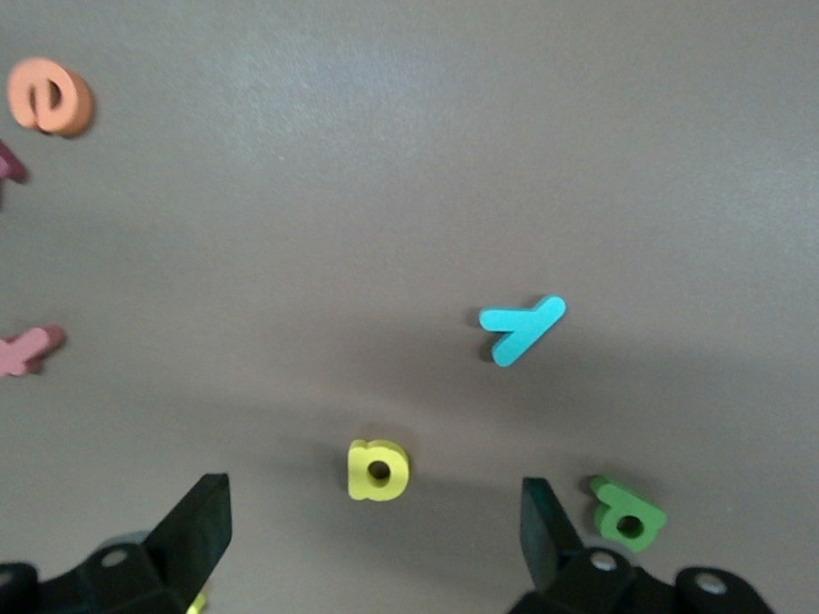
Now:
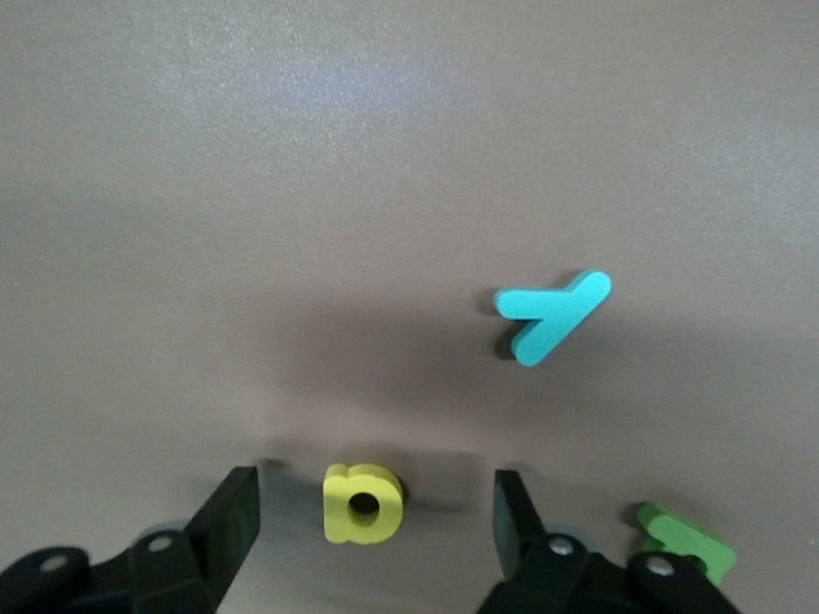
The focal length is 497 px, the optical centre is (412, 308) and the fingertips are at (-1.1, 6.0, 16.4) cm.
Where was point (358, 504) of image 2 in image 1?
[375, 470]
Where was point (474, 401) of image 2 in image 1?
[463, 392]
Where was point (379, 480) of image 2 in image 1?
[391, 451]
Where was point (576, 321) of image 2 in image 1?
[539, 334]
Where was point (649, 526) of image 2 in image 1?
[598, 492]
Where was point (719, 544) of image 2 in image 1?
[654, 508]
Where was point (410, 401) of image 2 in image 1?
[414, 391]
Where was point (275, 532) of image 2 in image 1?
[310, 490]
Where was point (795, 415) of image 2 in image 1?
[714, 408]
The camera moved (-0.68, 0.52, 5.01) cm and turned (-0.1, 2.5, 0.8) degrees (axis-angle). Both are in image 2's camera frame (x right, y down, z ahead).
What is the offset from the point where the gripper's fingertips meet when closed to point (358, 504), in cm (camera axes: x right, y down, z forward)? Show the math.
In image 1: (375, 470)
Lens distortion: small
Without the rotation = (375, 470) rotated by (0.1, -2.5, -0.8) degrees = (355, 470)
Parallax in y = 470 - 504 = -34 px
Pixels from centre = 470 - 308 = 162 px
Depth = (focal length * move down - pixels from centre * move ahead) / parallax = (497 * 0.52 - 162 * 5.01) / (-34) = (258.44 - 811.62) / (-34) = -553.18 / (-34) = 16.3 cm
Right of the camera = (x - centre x) * depth / focal length = (358 - 412) * 16.3 / 497 = -1.8 cm
Down from the camera = (y - centre y) * depth / focal length = (504 - 308) * 16.3 / 497 = 6.4 cm
Offset = (right, down, depth) - fingertips = (-1.8, 6.4, 16.3) - (-1.1, 6.0, 16.4) = (-0.7, 0.4, -0.1) cm
Is that point where the fingertips would close? yes
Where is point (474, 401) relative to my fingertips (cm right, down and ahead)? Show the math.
In image 1: (463, 392)
Lens distortion: small
Without the rotation = (463, 392) rotated by (0.1, -2.5, -0.8) degrees = (442, 390)
Parallax in x = 442 - 474 = -32 px
Pixels from centre = 442 - 412 = 30 px
Depth = (focal length * move right - pixels from centre * move ahead) / parallax = (497 * (-0.68) - 30 * 5.01) / (-32) = (-337.96 - 150.3) / (-32) = -488.26 / (-32) = 15.3 cm
Right of the camera = (x - centre x) * depth / focal length = (474 - 412) * 15.3 / 497 = 1.9 cm
Down from the camera = (y - centre y) * depth / focal length = (401 - 308) * 15.3 / 497 = 2.9 cm
Offset = (right, down, depth) - fingertips = (1.9, 2.9, 15.3) - (-1.1, 6.0, 16.4) = (3.0, -3.1, -1.1) cm
Is that point where the fingertips would close? no
